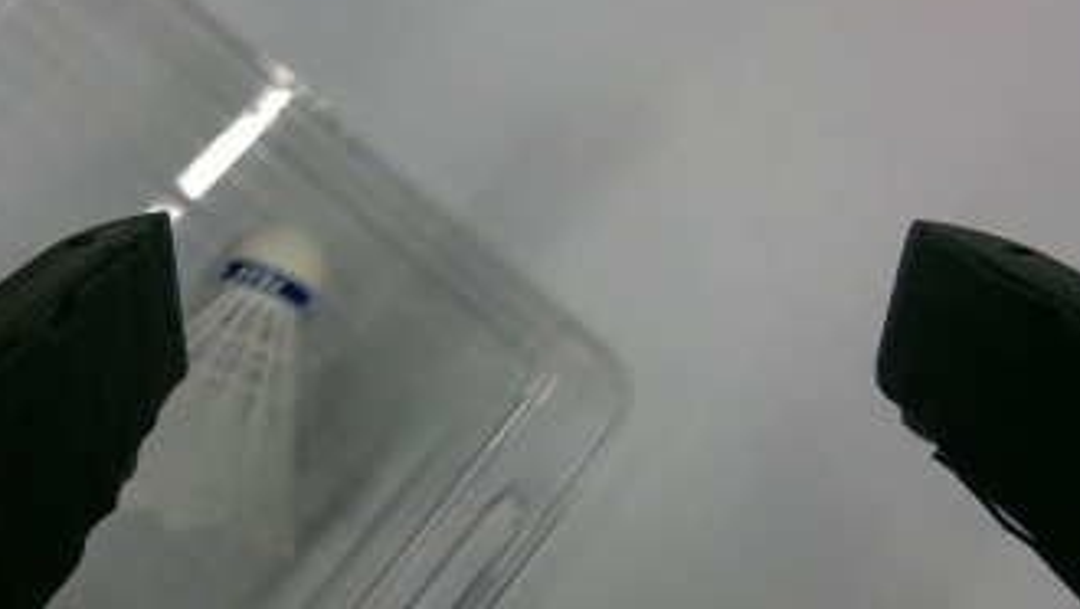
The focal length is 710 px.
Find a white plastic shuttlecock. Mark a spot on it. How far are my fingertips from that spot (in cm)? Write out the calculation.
Where the fingertips would meet: at (525, 263), depth ≈ 11.4 cm
White plastic shuttlecock: at (217, 466), depth ≈ 20.2 cm
Ahead = object depth − fingertip depth = 20.2 − 11.4 = 8.8 cm
Right of the fingertips ≈ -8.0 cm
Down from the fingertips ≈ 6.4 cm
Straight-line distance = √(ahead² + right² + down²) = √(8.8² + (-8.0)² + 6.4²) = 13.5 cm
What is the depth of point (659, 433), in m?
0.212
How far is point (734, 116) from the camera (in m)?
0.228
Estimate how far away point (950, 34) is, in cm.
23.8
